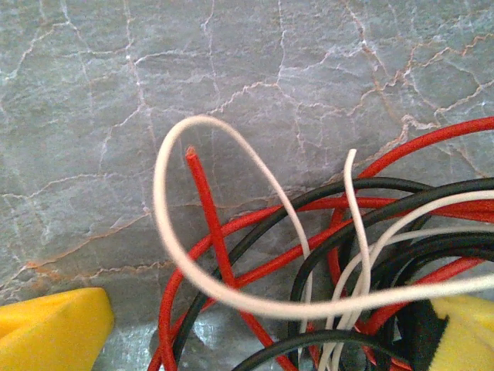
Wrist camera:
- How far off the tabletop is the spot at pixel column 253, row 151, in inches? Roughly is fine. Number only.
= 0
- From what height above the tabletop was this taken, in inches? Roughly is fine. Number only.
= 4
